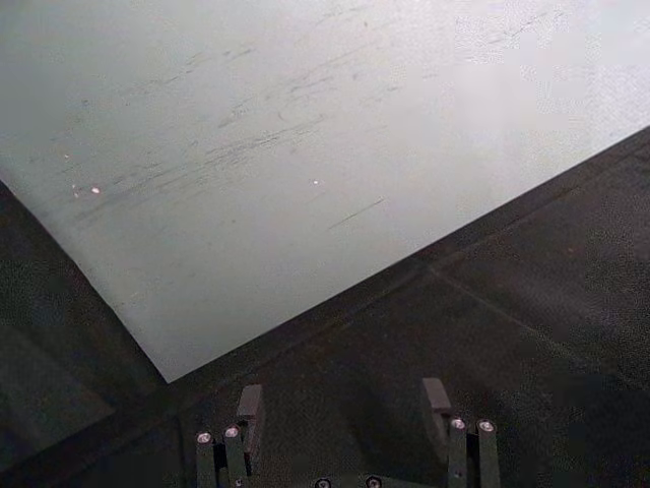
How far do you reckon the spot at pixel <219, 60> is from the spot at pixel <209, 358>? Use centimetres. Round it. Approximately 53 cm.
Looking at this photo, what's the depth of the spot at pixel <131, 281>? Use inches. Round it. Approximately 27 in.
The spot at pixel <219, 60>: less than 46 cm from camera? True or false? False.
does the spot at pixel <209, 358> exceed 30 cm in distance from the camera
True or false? True.
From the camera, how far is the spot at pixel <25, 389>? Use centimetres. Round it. Approximately 54 cm.
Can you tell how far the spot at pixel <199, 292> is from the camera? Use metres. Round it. Approximately 0.72 m.
